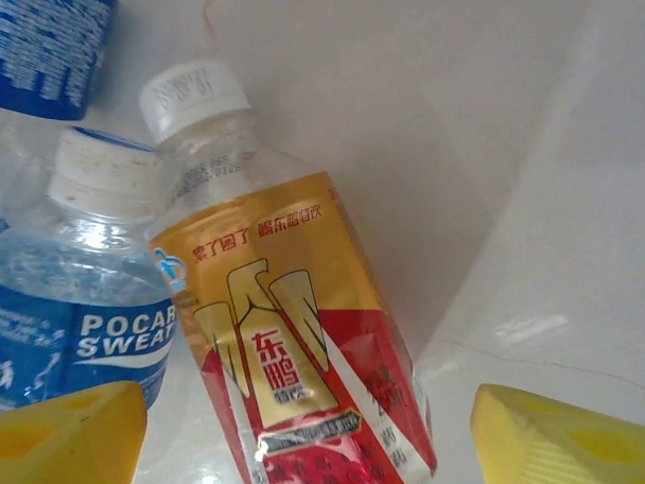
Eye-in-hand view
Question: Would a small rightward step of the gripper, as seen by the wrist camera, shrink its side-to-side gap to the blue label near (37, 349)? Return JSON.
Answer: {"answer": "no"}

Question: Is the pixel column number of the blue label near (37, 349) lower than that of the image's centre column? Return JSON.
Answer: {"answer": "yes"}

